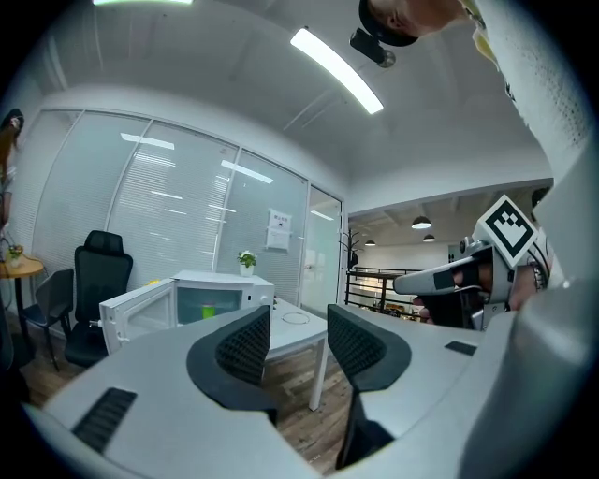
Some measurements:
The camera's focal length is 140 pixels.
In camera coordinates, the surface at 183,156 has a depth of 1.13 m.
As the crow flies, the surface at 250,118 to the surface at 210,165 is 1.01 m.
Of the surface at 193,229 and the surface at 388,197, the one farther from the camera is the surface at 388,197.
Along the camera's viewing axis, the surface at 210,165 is 1.31 m out.
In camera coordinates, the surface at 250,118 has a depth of 1.62 m.
